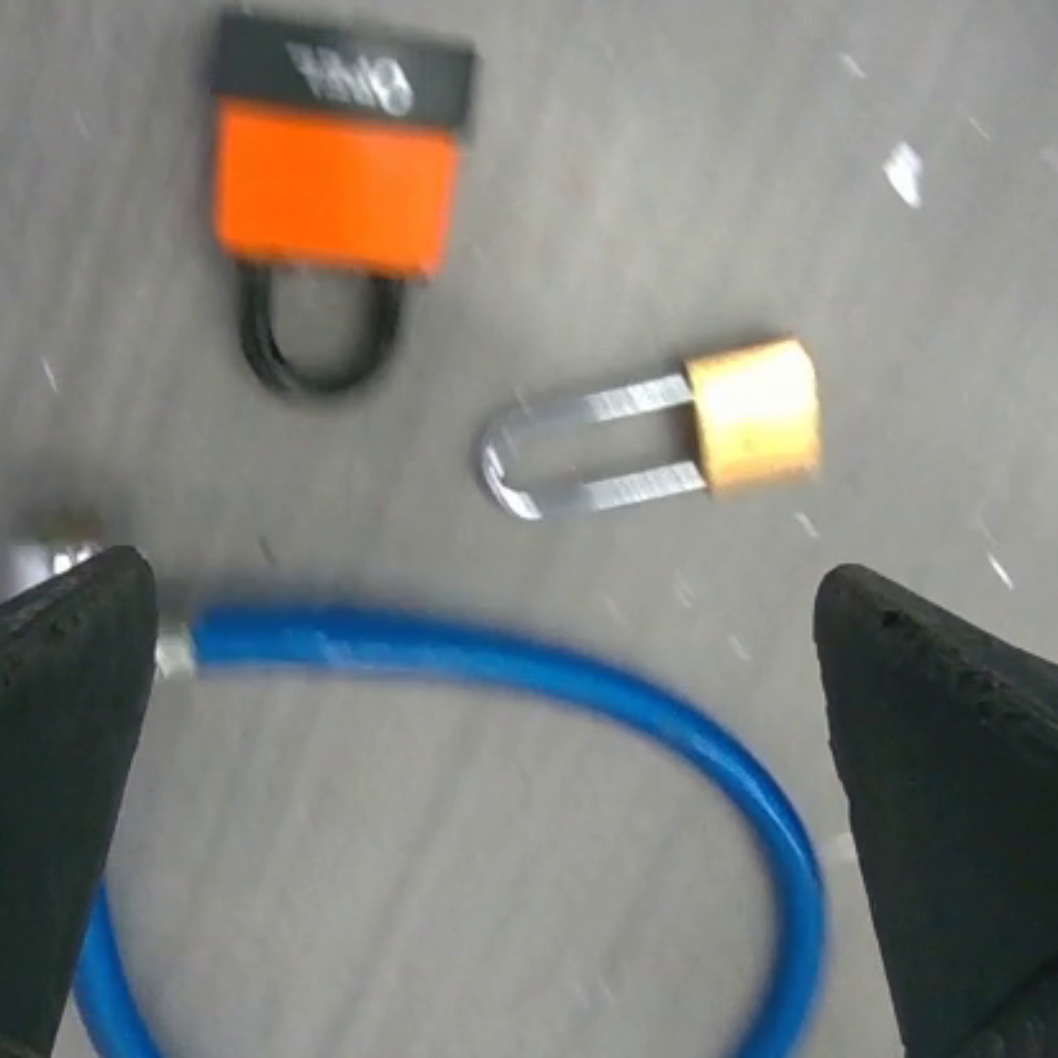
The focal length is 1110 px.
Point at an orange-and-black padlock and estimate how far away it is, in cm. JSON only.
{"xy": [341, 96], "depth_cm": 19.3}
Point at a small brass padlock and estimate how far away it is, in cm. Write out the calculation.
Pixel: (749, 393)
Edge pixels: (483, 465), (818, 402)
Span in the image = √((818 − 483)² + (465 − 402)²) = 341 px
Actual span ≈ 7.4 cm
Depth = focal length × actual span / span in the image = 1110 × 7.4 / 341 = 24.1 cm
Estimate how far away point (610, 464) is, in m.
0.248
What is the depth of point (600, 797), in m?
0.277
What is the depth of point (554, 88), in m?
0.221
